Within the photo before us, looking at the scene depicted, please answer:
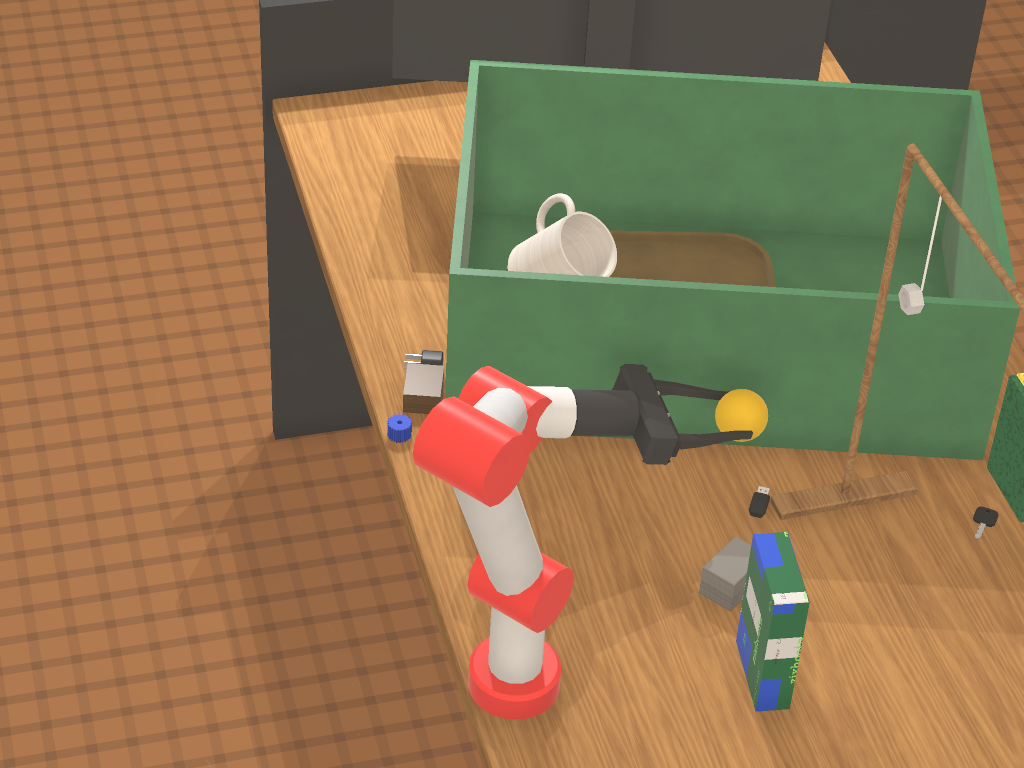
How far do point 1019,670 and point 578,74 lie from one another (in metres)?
0.87

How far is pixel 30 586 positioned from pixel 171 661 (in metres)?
0.24

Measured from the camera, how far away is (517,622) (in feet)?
7.33

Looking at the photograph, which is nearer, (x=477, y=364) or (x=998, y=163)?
(x=477, y=364)

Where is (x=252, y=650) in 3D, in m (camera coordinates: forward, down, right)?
(3.162, 0.358, -0.349)

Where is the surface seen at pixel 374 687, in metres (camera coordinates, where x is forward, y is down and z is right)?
(3.123, 0.403, -0.183)

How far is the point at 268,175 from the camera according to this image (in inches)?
123.96

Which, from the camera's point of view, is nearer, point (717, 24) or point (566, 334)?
point (566, 334)

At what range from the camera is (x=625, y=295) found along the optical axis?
8.129 ft

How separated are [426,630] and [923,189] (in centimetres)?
91.0

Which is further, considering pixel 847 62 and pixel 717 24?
pixel 847 62

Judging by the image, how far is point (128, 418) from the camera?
3491mm

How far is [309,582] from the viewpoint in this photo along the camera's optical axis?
10.695 feet

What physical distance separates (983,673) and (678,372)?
45.7 centimetres

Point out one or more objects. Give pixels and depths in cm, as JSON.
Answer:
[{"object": "nut", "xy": [911, 299], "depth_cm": 227.1}, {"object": "box", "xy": [772, 621], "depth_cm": 223.8}]

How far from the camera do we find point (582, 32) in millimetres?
2889

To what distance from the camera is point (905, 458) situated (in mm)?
2610

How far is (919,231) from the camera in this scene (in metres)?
2.89
